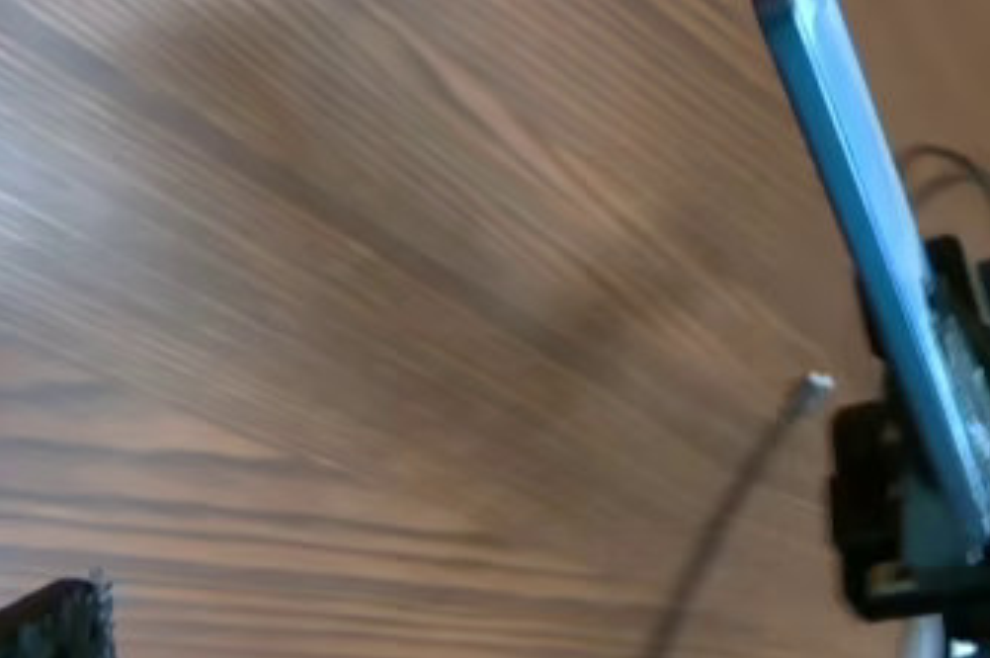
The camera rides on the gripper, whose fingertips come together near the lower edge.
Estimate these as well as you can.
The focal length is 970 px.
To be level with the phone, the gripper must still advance 0.137 m.
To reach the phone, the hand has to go right.
